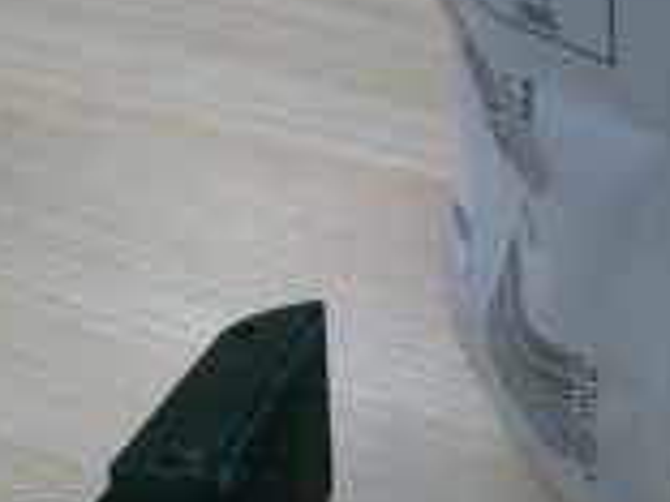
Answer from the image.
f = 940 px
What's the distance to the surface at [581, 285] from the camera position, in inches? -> 3.7 inches
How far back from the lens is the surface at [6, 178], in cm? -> 22.1 centimeters
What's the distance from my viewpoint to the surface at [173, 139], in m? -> 0.219 meters
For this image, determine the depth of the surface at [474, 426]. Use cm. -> 15.5 centimeters
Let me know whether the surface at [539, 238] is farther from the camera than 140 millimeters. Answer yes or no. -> No
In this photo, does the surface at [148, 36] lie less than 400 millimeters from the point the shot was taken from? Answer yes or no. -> Yes
